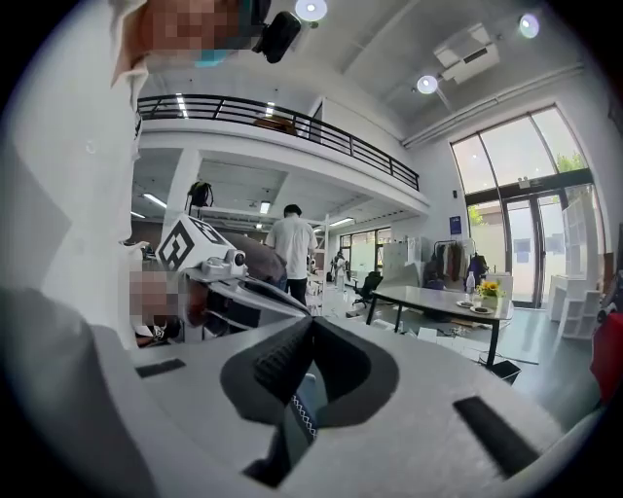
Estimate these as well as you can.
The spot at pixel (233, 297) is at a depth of 4.6 in.
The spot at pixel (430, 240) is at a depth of 135.3 in.
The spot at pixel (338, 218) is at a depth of 190.3 in.
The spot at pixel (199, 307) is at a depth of 4.3 in.
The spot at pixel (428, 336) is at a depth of 55.4 in.
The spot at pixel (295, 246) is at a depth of 62.0 in.
